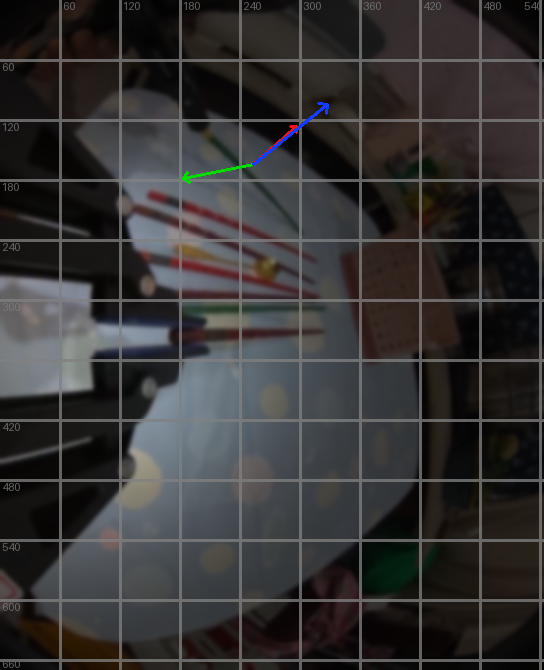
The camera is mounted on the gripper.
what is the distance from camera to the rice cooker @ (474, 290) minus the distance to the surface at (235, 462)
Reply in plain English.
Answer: The gap is 46.7 cm.
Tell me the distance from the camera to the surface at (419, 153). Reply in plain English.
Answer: That's 55.2 cm.
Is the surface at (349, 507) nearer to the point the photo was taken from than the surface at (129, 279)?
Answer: no
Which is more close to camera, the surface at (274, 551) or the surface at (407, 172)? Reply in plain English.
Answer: The surface at (274, 551).
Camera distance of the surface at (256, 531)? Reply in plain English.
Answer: Maybe 19.7 cm.
